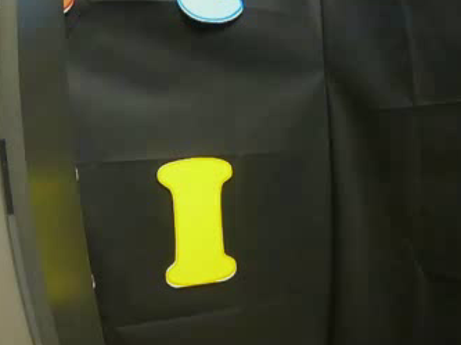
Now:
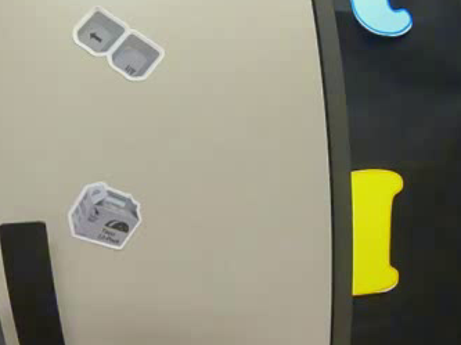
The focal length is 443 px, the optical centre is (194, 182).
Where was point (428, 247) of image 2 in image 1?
[271, 235]
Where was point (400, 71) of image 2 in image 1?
[230, 57]
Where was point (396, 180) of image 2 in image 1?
[224, 168]
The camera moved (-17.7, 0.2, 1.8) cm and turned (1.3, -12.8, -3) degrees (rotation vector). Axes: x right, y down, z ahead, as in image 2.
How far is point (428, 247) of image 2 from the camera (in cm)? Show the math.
In image 1: (271, 235)
Lens distortion: too large to triangulate
Estimated depth: about 99.1 cm
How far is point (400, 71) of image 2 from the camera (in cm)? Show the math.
In image 1: (230, 57)
Lens distortion: too large to triangulate
Estimated depth: about 97.3 cm
